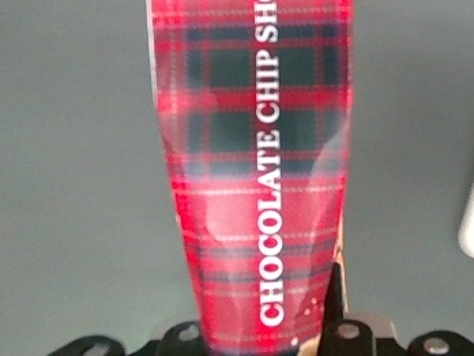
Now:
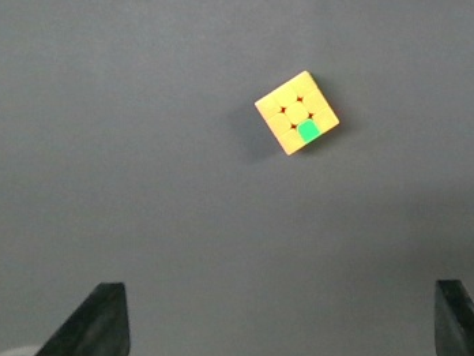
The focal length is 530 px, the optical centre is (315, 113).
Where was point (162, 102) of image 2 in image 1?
out of view
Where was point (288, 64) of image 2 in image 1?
out of view
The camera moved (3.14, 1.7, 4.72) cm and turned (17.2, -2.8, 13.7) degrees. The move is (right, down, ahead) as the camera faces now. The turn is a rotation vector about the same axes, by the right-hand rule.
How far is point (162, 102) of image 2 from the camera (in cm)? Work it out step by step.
Match in image 1: out of view, so can't triangulate
Depth by eye ≈ 52.6 cm
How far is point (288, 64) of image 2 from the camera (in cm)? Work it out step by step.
Match in image 1: out of view, so can't triangulate
Depth by eye ≈ 52.5 cm
